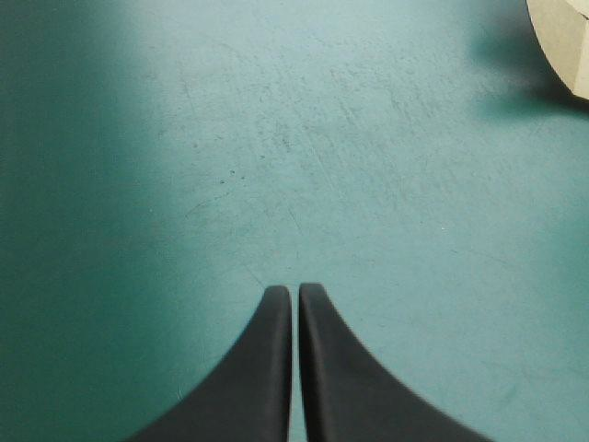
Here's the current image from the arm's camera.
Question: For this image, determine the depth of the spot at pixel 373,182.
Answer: 34.6 cm

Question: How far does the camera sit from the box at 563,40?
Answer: 40.7 cm

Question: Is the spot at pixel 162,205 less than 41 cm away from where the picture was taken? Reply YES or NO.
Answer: YES

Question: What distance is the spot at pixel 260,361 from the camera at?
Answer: 8.0 cm

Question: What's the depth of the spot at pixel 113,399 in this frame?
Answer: 24.7 cm

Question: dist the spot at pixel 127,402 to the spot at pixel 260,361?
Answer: 20.3 cm

